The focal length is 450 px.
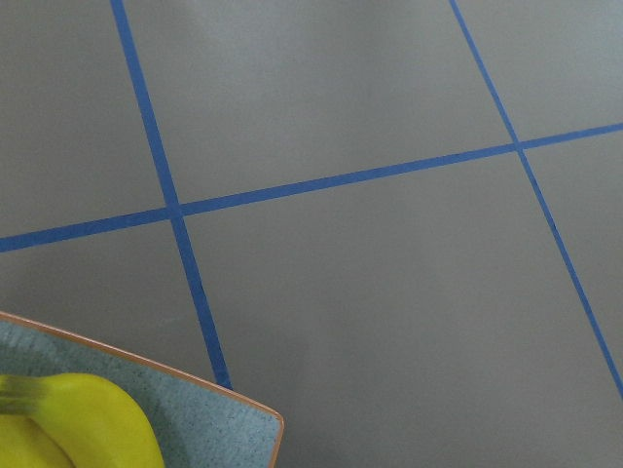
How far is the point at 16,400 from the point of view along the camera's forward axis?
0.209 metres

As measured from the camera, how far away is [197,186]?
370mm

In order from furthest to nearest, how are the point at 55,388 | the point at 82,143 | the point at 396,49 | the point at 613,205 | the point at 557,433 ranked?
the point at 613,205 > the point at 396,49 > the point at 557,433 > the point at 82,143 > the point at 55,388

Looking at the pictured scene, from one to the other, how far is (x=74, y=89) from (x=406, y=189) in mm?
305

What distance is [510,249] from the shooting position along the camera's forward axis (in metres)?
0.482

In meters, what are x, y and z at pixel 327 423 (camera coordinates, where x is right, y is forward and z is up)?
(0.013, 0.356, -0.148)

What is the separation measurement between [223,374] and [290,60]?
29.7 centimetres

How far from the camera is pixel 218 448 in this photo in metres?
0.273

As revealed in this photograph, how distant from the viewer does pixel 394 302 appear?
41.0 centimetres

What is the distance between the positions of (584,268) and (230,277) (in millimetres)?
408

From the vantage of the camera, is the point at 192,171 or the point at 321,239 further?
the point at 321,239

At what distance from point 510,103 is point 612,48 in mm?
277

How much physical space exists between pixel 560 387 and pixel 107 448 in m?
0.421

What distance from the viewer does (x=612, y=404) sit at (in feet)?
1.556

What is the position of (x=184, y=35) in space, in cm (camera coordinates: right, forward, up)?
(-11.4, 40.5, 17.9)

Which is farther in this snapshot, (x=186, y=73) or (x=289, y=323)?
(x=186, y=73)

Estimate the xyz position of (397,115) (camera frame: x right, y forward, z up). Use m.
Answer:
(0.090, 0.475, 0.126)

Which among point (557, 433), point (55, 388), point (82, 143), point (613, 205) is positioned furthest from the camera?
point (613, 205)

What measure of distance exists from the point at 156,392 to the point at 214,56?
0.964 feet

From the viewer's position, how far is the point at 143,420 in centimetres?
25.1

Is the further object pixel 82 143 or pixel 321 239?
pixel 321 239

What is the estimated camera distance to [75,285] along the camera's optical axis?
316mm

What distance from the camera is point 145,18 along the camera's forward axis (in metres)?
0.395
